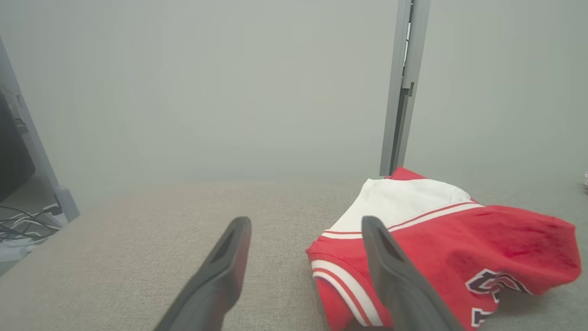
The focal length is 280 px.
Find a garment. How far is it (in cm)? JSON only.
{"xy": [457, 261], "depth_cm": 19.5}
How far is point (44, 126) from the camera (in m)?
0.716
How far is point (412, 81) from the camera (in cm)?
70.4
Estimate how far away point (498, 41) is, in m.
0.654
